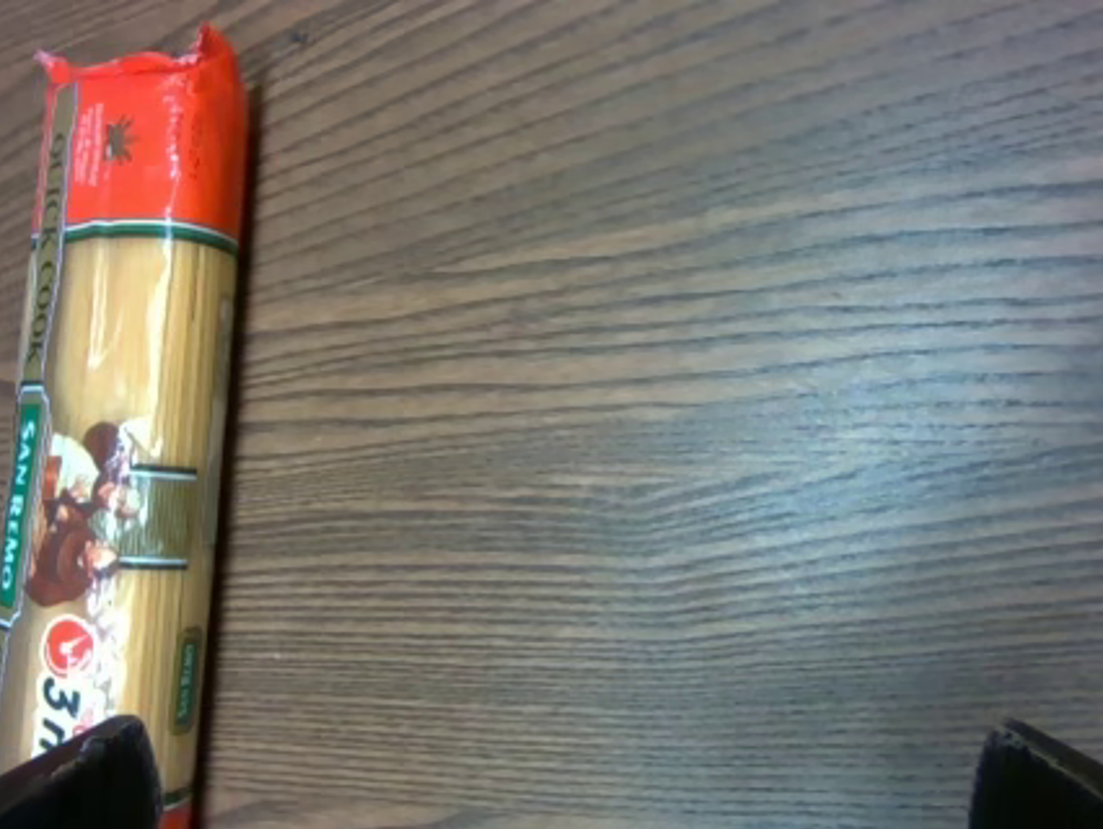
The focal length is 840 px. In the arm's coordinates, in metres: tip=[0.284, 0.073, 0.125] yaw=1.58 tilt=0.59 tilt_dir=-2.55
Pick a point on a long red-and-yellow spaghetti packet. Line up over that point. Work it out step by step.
Long red-and-yellow spaghetti packet: pixel (130, 309)
Spot straight below the gripper: (739, 624)
Error right in the image ~ -0.182 m
Error up in the image ~ 0.091 m
Image right, in the arm's axes = (cos(yaw), sin(yaw)) = (cos(1.58), sin(1.58)) = (-0.009, 1.000)
Image up, in the arm's axes = (-sin(yaw), cos(yaw)) = (-1.000, -0.009)
Move = error right * image right + error up * image up = -0.182 * (-0.009, 1.000) + 0.091 * (-1.000, -0.009) = (-0.089, -0.183) m
Goal = tip + move = (0.284, 0.073) + (-0.089, -0.183) = (0.195, -0.110) m
Distance to move = sqrt((-0.089)**2 + (-0.183)**2) = 0.203 m
Lined up already (within 0.02 m)? 0.203 >= 0.02, so no
